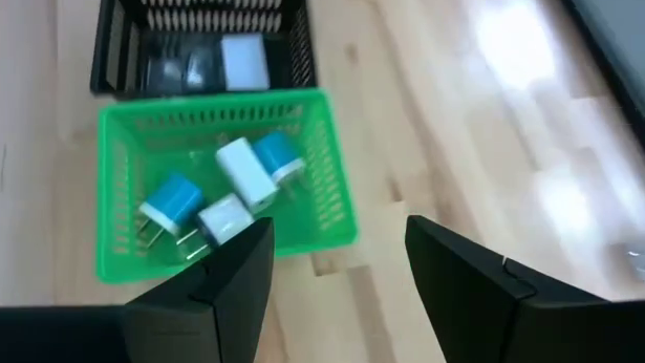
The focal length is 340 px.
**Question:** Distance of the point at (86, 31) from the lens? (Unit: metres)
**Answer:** Depth: 0.294 m.

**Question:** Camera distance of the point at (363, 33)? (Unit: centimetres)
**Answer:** Approximately 34.7 cm.

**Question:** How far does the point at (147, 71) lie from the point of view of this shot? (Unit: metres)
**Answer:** It's roughly 0.288 m from the lens.

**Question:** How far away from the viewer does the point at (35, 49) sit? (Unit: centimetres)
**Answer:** Around 28.0 cm.

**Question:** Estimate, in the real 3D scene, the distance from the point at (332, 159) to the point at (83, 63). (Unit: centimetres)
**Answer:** Around 23.3 cm, point to point.

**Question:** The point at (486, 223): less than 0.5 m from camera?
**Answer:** Yep

